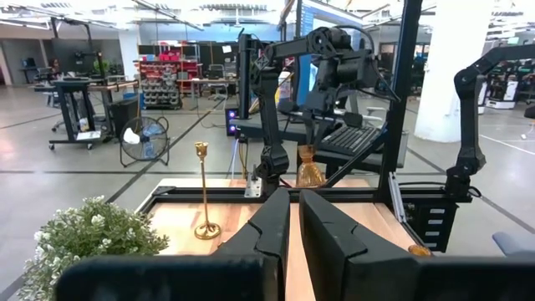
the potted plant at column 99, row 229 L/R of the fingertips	left
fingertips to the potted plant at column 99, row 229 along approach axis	19.6 cm
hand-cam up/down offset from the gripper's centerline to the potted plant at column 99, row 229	15.7 cm down
